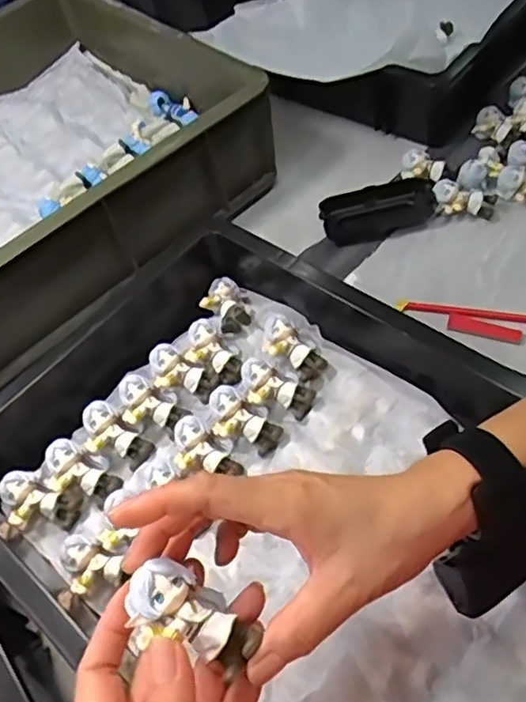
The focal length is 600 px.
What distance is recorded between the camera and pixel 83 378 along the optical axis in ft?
1.740

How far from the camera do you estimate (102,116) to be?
2.427 feet

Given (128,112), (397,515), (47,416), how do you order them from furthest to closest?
1. (128,112)
2. (47,416)
3. (397,515)

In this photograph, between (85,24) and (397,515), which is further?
(85,24)

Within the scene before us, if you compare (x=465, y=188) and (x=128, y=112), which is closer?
(x=465, y=188)

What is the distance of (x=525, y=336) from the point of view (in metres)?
0.493

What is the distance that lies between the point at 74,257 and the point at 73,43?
37.6cm

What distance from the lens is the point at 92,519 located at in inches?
17.67

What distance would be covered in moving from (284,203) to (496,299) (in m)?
0.253

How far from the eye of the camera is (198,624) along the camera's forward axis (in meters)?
0.257

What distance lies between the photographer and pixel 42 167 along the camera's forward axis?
2.320 ft

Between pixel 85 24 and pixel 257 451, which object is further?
pixel 85 24

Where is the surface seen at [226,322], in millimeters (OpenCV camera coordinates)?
(-30, -23, 526)

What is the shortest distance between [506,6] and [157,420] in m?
0.580

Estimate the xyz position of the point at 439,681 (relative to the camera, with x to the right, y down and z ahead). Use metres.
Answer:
(0.106, 0.198, 0.349)

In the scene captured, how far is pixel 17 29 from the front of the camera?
766 mm

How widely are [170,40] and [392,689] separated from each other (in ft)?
2.092

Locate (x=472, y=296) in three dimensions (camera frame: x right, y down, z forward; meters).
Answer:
(0.191, -0.048, 0.539)

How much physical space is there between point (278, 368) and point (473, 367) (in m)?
0.166

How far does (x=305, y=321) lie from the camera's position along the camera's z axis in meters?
0.513

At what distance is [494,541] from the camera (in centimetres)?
30.0

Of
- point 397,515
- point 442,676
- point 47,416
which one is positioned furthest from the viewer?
point 47,416
